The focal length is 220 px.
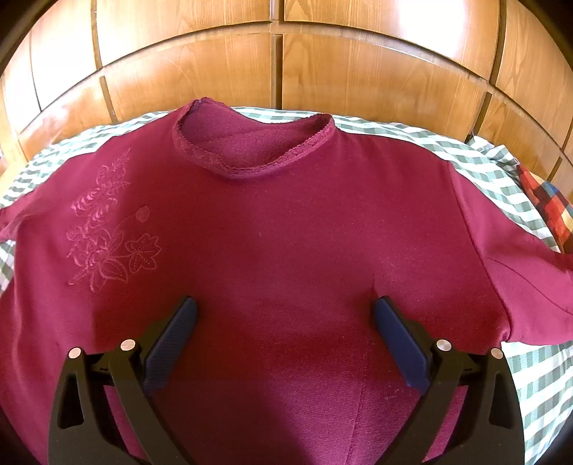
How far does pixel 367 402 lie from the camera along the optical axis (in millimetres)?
72

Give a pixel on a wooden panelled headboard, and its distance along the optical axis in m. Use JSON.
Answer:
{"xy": [279, 68], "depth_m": 0.281}

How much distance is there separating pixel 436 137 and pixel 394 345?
0.327 meters

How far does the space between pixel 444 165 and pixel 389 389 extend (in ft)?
0.638

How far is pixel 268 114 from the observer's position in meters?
0.263

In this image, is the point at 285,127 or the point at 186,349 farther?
the point at 285,127

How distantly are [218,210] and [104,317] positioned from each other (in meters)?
0.091

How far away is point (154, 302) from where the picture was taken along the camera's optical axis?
0.299 ft

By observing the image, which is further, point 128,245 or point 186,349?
point 128,245

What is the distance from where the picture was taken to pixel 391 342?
8.1cm

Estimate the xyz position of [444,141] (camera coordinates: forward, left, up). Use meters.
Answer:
(0.256, -0.240, 0.153)

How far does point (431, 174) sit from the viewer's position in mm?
157

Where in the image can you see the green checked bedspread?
[476, 168]

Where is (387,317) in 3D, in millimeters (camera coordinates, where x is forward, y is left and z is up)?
(86, -43, -33)

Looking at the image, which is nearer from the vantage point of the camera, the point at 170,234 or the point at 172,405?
the point at 172,405

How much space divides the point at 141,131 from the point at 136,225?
12.3 centimetres

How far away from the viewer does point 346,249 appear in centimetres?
11.6

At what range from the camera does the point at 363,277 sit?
0.107 m

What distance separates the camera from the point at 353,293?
0.102 meters
